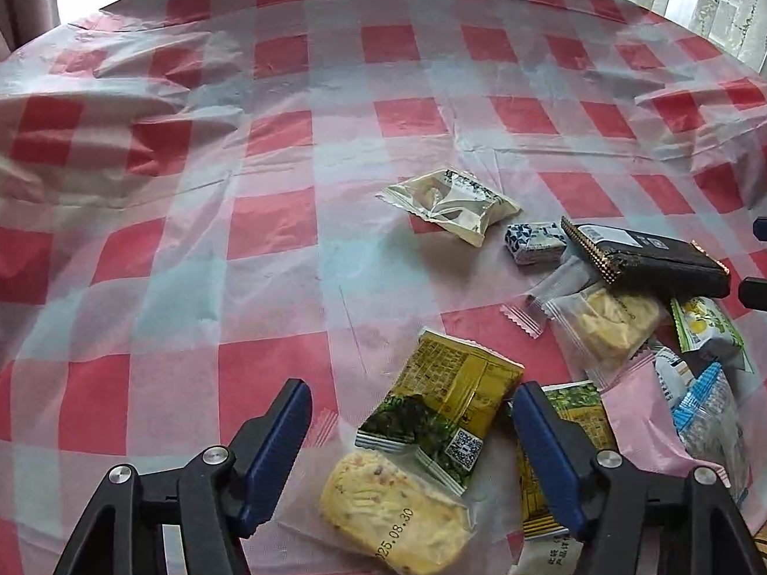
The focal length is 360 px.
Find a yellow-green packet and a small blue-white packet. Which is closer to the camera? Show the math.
Yellow-green packet: pixel (451, 384), depth: about 13.4 cm
Small blue-white packet: pixel (534, 243), depth: about 19.4 cm
Compare the depths: 13.4 < 19.4
Closer: yellow-green packet
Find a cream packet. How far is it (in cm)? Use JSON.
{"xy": [451, 203], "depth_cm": 20.1}
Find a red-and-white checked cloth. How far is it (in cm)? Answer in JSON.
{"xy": [242, 179], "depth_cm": 23.1}
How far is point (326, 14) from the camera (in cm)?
29.4
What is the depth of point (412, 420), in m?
0.129
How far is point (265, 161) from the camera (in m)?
0.244
